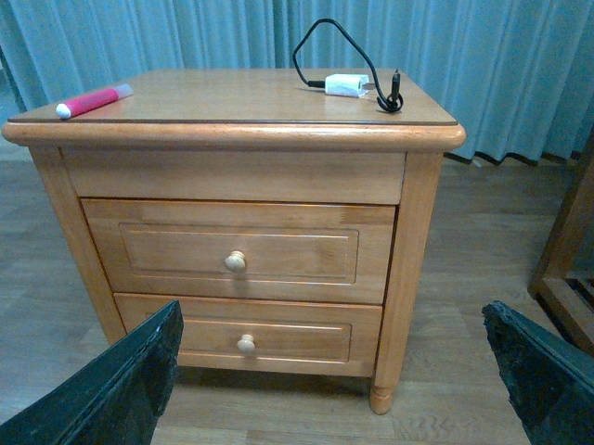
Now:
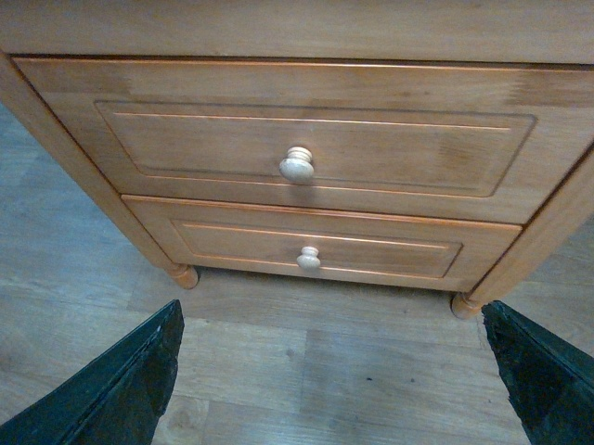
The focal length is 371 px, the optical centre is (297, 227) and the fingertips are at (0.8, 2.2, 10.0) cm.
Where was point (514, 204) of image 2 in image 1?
[370, 288]
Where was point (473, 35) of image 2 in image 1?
[315, 190]
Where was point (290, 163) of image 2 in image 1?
[231, 258]
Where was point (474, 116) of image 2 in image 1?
[328, 230]
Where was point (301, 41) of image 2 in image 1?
[236, 192]
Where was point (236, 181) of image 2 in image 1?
[197, 278]
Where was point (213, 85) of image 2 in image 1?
[190, 214]
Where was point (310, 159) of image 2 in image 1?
[243, 258]
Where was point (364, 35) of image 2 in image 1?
[265, 190]
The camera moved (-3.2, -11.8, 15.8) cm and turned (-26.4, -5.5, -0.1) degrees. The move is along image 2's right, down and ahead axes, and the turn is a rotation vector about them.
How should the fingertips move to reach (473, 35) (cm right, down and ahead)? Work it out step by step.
Match in image 1: (315, 190)
Lens distortion: small
Without the rotation = (315, 190) rotated by (26.4, 5.5, 0.1) degrees = (358, -7)
Parallax in x = 358 − 473 = -115 px
Pixels from centre = 358 − 297 = 61 px
Depth = (focal length × move right − pixels from centre × move ahead) ÷ parallax = (371 × (-3.2) − 61 × 15.8) ÷ (-115) = (-1187.2 − 963.8) ÷ (-115) = -2151 ÷ (-115) = 18.7 cm
Right of the camera ≈ 9.0 cm
Down from the camera ≈ -9.8 cm
From the fingertips = (right, down, depth) − fingertips = (9.0, -9.8, 18.7) − (0.8, 2.2, 10.0) = (8.2, -12.0, 8.7) cm
Between the fingers? no
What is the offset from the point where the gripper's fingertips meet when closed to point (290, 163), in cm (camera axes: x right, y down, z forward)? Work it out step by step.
Match in image 1: (231, 258)
Lens distortion: small
Without the rotation = (231, 258) rotated by (26.4, 5.5, 0.1) degrees = (265, 80)
Parallax in y = 80 − 163 = -83 px
Pixels from centre = 80 − 227 = -147 px
Depth = (focal length × move down − pixels from centre × move ahead) ÷ parallax = (371 × (-11.8) − (-147) × 15.8) ÷ (-83) = (-4377.8 − (-2322.6)) ÷ (-83) = -2055.2 ÷ (-83) = 24.8 cm
Right of the camera = (x − centre x) × depth ÷ focal length = (290 − 297) × 24.8 ÷ 371 = -0.5 cm
Down from the camera = (y − centre y) × depth ÷ focal length = (163 − 227) × 24.8 ÷ 371 = -4.3 cm
From the fingertips = (right, down, depth) − fingertips = (-0.5, -4.3, 24.8) − (0.8, 2.2, 10.0) = (-1.3, -6.5, 14.8) cm
Between the fingers? no
